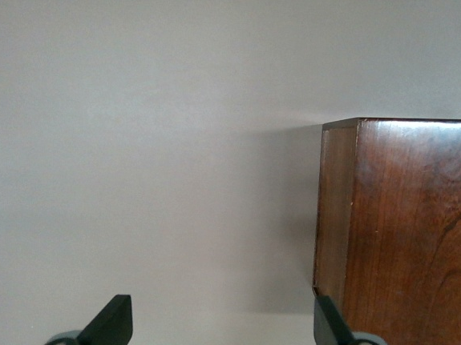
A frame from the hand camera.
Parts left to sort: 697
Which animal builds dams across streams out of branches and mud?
The beaver
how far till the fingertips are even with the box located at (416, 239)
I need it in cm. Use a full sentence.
Along the tool axis, the box located at (416, 239) sits beyond the tool tip by 25.8 cm.
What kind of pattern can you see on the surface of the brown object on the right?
Wood grain
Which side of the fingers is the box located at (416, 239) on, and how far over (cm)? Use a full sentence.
With respect to the gripper tips, the lateral displacement of the box located at (416, 239) is 24.9 cm right.
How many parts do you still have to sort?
There are 697 parts left to sort.
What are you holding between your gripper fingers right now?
I'm not holding anything between my gripper fingers.
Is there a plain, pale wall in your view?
Yes, a plain, pale wall fills much of the view.
